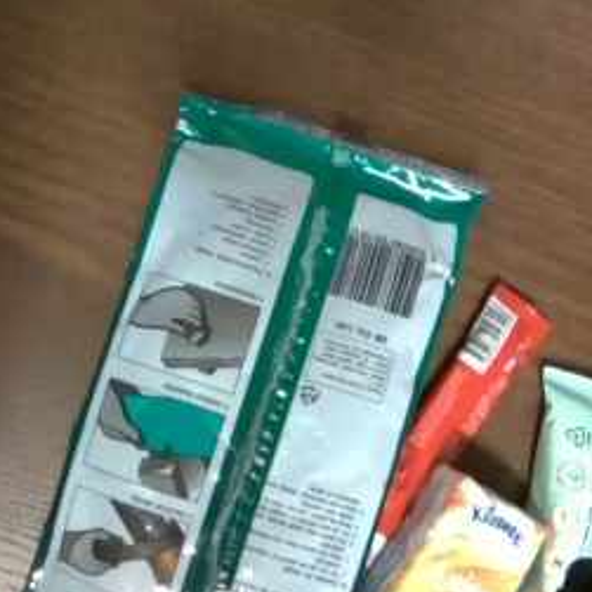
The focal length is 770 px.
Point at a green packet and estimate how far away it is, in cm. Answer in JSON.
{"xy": [298, 258], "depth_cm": 32.6}
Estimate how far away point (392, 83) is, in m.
0.350
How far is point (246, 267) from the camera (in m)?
0.324
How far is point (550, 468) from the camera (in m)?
0.334
